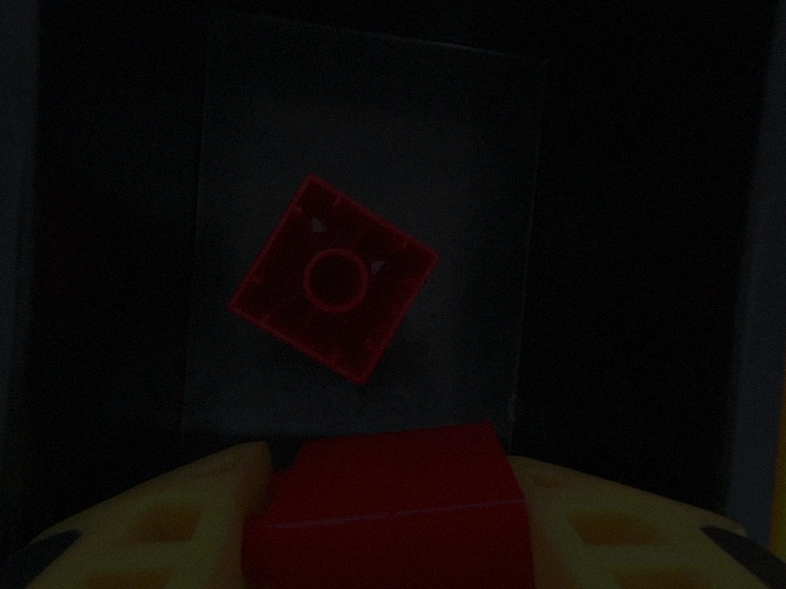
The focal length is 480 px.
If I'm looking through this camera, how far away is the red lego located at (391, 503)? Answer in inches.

Approx. 2.6 inches.

